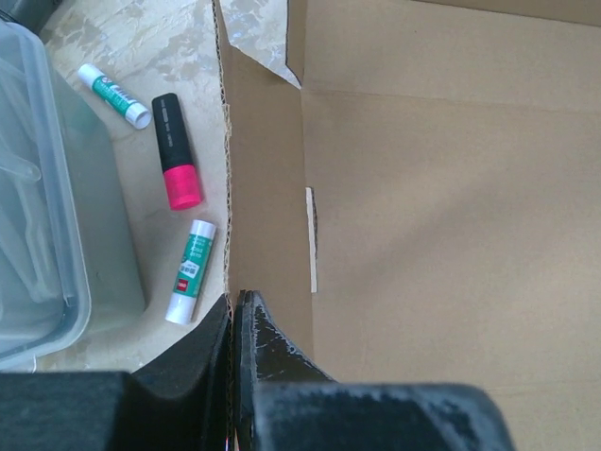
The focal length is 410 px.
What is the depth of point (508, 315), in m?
0.246
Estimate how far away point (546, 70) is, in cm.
27.0
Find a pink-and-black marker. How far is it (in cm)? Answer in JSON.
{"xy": [181, 180], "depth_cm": 33.5}
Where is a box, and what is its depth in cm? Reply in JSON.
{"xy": [462, 132], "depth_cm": 26.2}
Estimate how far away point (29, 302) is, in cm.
20.8
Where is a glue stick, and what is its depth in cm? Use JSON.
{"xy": [203, 231], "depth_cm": 32.1}
